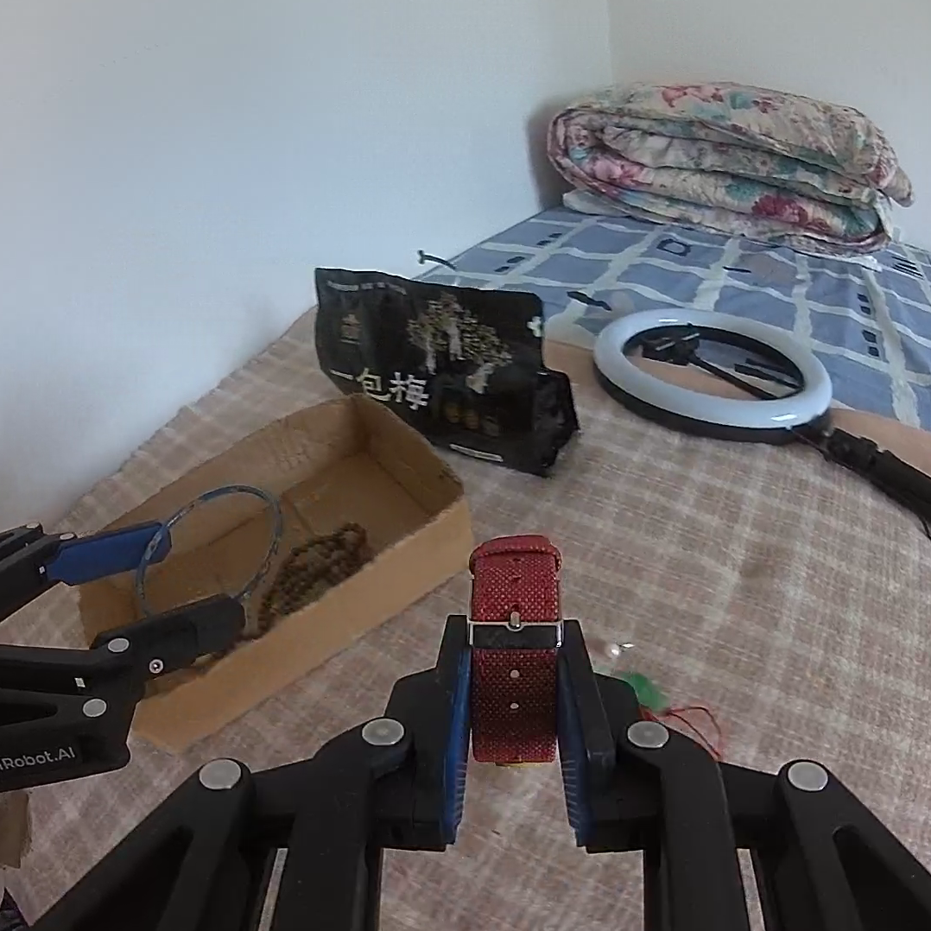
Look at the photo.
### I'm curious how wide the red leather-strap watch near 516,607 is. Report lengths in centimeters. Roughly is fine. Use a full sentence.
A gripper closing on the red leather-strap watch near 516,607 needs an opening of about 2 centimeters.

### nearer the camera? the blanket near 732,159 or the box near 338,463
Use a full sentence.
Comparing the blanket near 732,159 and the box near 338,463, the smaller distance from the camera belongs to the box.

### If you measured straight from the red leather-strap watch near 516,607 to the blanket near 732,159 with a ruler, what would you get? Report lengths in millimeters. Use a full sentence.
The distance separating the red leather-strap watch near 516,607 and the blanket near 732,159 is roughly 1064 millimeters.

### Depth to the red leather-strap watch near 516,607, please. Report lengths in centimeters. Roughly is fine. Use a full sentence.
The distance from the camera to the red leather-strap watch near 516,607 is 11 centimeters.

